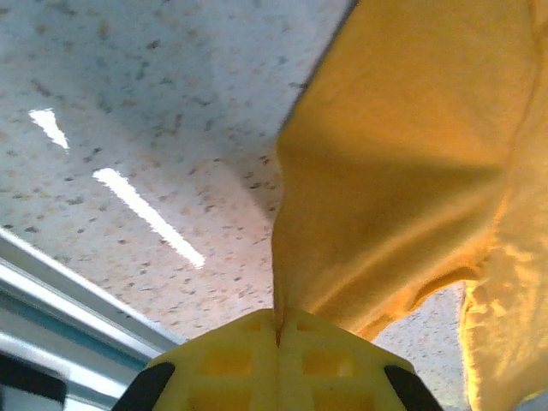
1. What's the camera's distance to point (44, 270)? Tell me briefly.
The range from the camera to point (44, 270) is 12.2 centimetres.
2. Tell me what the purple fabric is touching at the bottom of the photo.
The fabric is orange-yellow, not purple; it touches the gripper fingers.
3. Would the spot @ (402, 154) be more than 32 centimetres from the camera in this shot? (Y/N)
N.
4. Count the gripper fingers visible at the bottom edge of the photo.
There are two gripper fingers.
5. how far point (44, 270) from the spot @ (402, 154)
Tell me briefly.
Straight-line distance, point (44, 270) to the spot @ (402, 154): 14.9 centimetres.
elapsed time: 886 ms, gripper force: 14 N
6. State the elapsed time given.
The elapsed time is 886 ms.
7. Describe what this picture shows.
A yellow gripper holds the edge of an orange-yellow cloth above a pale speckled surface, with a silvery metallic edge at the lower left.
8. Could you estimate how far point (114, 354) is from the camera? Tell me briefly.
By my estimate, point (114, 354) is 15.7 centimetres from the camera.
